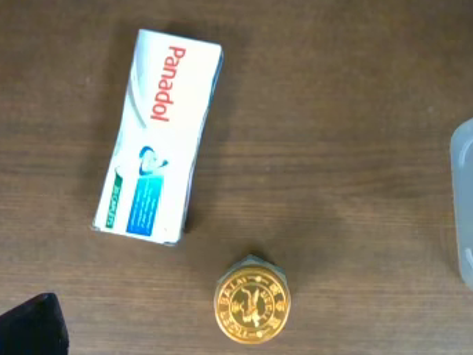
- How far is the white Panadol box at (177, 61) in front of your fingers, counting only the direction they point? (Unit: cm)
- ~19.5 centimetres
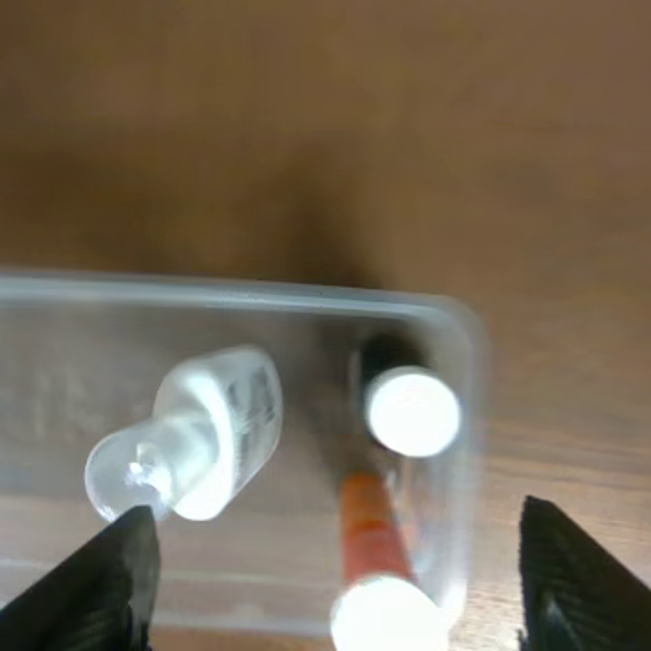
- How far is the white bottle at (179, 462) in front of your fingers, counting only the direction they point? (Unit: cm)
- ~8.0 centimetres
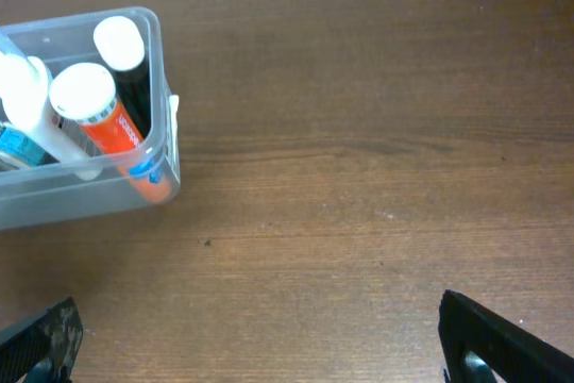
- How far is the white bottle in front of your fingers, counting only the direction they point? (Unit: cm)
- ~15.6 centimetres
